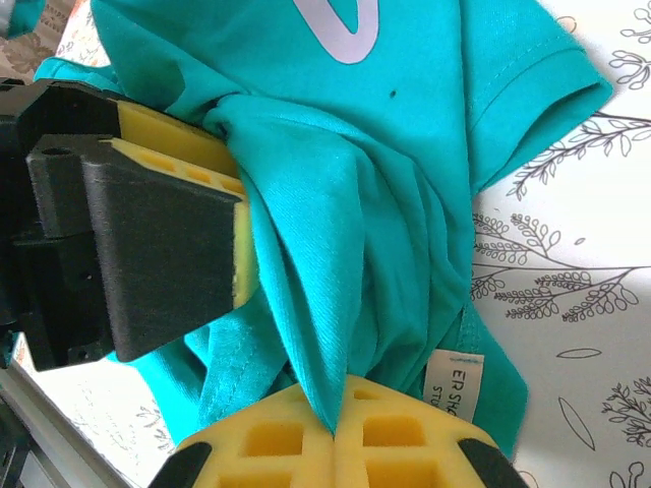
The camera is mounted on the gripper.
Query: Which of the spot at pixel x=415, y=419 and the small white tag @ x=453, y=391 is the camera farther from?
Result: small white tag @ x=453, y=391
